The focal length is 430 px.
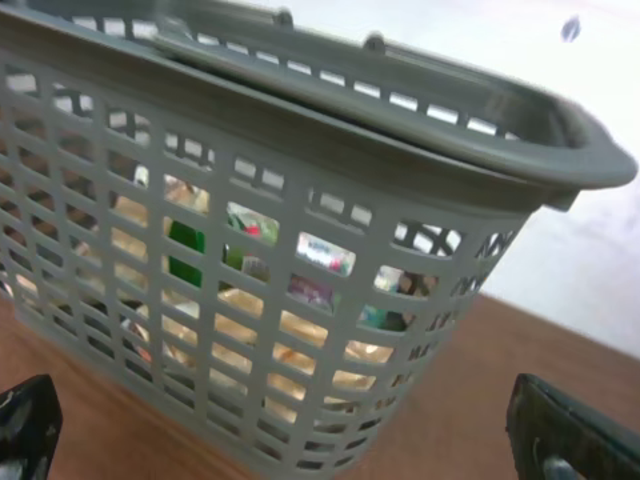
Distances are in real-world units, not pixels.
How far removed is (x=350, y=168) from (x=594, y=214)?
505mm

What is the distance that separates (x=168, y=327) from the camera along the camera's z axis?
0.25 metres

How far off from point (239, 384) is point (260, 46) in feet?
1.07

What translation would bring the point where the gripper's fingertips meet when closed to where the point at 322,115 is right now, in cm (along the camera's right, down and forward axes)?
(0.8, -7.4, 4.2)

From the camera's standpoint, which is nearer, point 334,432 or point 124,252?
point 124,252

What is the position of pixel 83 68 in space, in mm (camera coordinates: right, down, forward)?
(-103, -74, 179)

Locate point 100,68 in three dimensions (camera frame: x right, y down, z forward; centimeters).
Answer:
(-9.2, -7.2, 17.4)

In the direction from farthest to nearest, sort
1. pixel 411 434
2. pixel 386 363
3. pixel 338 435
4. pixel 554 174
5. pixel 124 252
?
pixel 411 434 > pixel 338 435 > pixel 124 252 > pixel 386 363 > pixel 554 174

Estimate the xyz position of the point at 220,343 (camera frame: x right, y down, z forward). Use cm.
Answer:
(-5.5, 5.7, 23.4)

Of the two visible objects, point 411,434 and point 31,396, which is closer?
point 31,396

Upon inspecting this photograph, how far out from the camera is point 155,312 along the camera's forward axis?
24.7 centimetres

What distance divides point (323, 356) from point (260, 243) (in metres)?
0.07

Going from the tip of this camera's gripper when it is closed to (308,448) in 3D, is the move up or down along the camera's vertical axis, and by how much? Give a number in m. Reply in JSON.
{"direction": "down", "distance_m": 0.096}

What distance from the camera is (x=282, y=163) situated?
15.8 cm

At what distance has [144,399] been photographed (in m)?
0.33

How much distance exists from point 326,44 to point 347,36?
0.18 m

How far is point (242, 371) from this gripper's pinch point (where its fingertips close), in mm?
157

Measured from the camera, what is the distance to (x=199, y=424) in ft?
0.99

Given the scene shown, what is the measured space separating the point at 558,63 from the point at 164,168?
0.48 m

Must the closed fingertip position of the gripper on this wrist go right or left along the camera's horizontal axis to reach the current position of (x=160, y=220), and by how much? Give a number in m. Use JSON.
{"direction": "left", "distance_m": 0.071}

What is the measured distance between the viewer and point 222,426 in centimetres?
29.0

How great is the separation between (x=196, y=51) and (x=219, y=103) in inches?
0.77

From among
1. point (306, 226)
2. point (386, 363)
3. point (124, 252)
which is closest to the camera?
point (306, 226)

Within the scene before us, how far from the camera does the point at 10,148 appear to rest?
23.6 centimetres

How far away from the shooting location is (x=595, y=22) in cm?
47.2

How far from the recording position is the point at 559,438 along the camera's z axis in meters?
0.08

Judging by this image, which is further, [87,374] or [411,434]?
[411,434]
